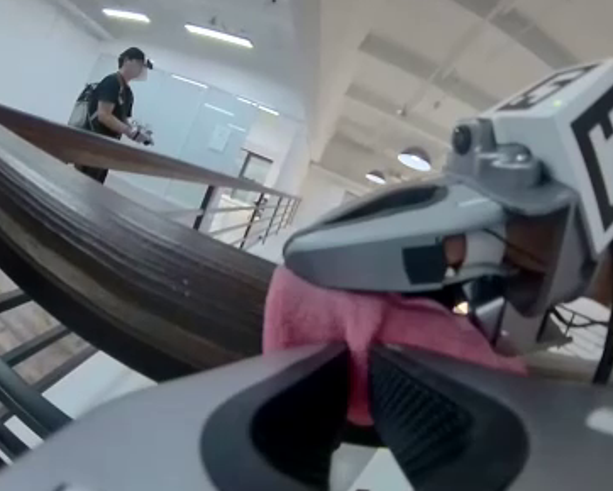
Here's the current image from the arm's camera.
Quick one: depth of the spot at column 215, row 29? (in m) 2.88
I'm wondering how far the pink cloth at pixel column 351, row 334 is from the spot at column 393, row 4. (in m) 3.67
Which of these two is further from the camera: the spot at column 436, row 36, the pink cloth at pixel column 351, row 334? spot at column 436, row 36
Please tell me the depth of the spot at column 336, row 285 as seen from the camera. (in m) 0.12
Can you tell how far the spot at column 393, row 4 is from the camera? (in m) 2.16
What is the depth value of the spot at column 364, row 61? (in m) 3.43
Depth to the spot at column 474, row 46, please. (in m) 2.15
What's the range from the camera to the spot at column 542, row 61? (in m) 1.74
